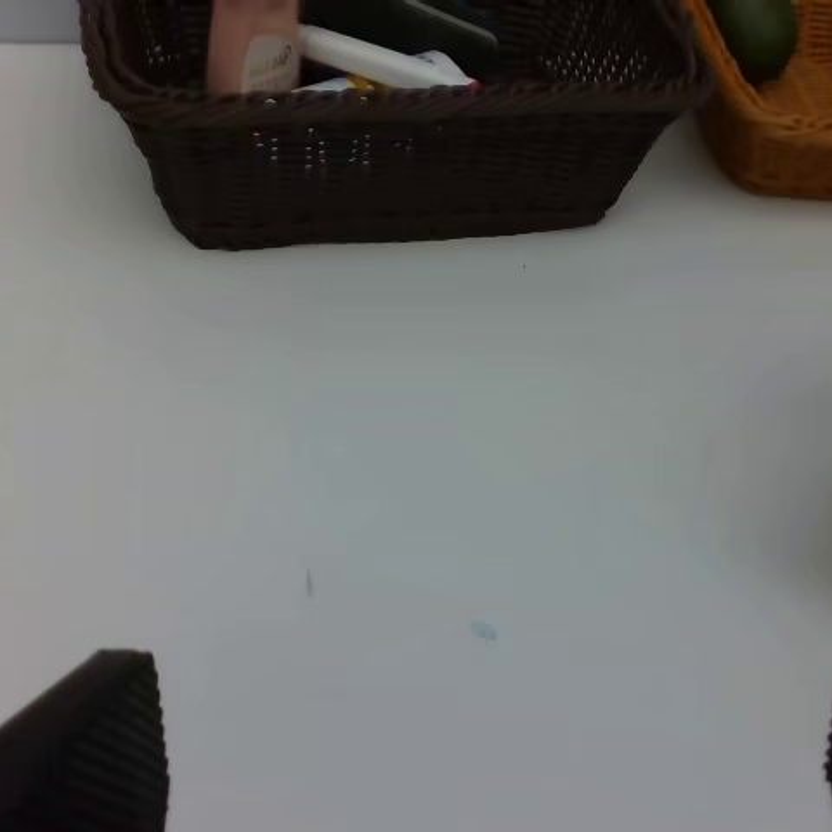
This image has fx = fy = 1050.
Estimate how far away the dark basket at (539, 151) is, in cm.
49.9
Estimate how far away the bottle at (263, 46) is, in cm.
50.8
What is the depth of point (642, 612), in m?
0.442
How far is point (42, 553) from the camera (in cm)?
41.0
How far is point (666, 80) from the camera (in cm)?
54.1
